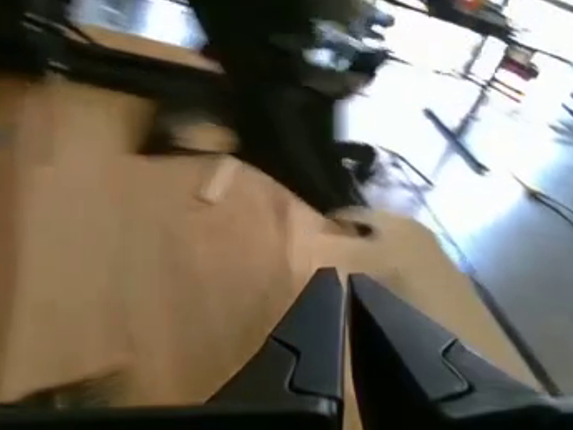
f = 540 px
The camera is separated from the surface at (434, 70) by 3.751 m.
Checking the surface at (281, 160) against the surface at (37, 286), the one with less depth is the surface at (281, 160).
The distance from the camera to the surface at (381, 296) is 0.089 m.
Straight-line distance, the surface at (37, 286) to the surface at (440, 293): 0.310 m.
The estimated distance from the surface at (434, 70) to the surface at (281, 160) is 3.727 m.
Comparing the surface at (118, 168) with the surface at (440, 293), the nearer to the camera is the surface at (440, 293).
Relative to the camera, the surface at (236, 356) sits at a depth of 0.396 m.
